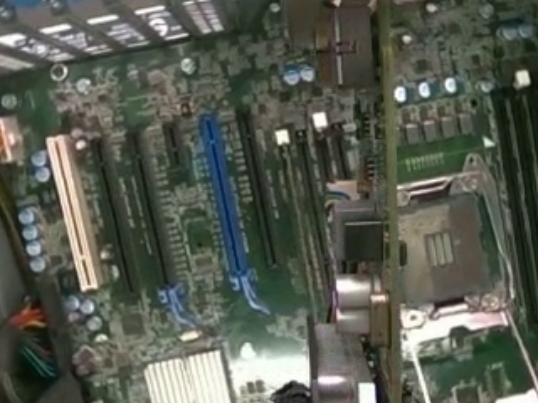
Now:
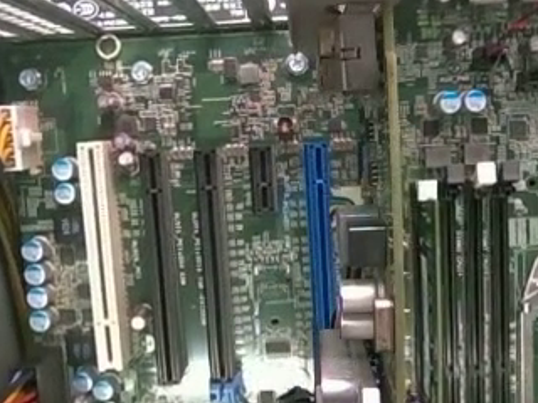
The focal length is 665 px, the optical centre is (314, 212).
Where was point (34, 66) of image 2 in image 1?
[10, 92]
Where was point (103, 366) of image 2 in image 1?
[84, 287]
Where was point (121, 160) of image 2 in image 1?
[78, 146]
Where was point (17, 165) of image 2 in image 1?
[8, 157]
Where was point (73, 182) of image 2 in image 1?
[47, 166]
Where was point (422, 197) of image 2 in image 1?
[280, 142]
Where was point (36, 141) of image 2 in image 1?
[18, 141]
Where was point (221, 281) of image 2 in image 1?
[157, 220]
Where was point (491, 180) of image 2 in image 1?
[324, 124]
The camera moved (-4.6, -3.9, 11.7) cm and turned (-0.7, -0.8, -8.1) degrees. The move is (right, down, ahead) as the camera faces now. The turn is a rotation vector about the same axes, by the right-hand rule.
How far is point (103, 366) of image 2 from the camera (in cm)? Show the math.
In image 1: (84, 287)
Lens distortion: small
Corrected for the turn = (84, 287) rotated by (0.7, 0.8, 8.1) degrees = (87, 246)
Shift in y = 246 − 366 = -120 px
Pixels from centre = 246 − 212 = 34 px
Depth = (focal length × move down − pixels from centre × move ahead) / shift = (665 × (-3.9) − 34 × 11.7) / (-120) = (-2593.5 − 397.8) / (-120) = -2991.3 / (-120) = 24.9 cm
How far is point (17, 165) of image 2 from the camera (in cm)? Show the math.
In image 1: (8, 157)
Lens distortion: small
Corrected for the turn = (8, 157) rotated by (0.7, 0.8, 8.1) degrees = (30, 107)
Shift in y = 107 − 165 = -58 px
Pixels from centre = 107 − 212 = -105 px
Depth = (focal length × move down − pixels from centre × move ahead) / shift = (665 × (-3.9) − (-105) × 11.7) / (-58) = (-2593.5 − (-1228.5)) / (-58) = -1365 / (-58) = 23.5 cm
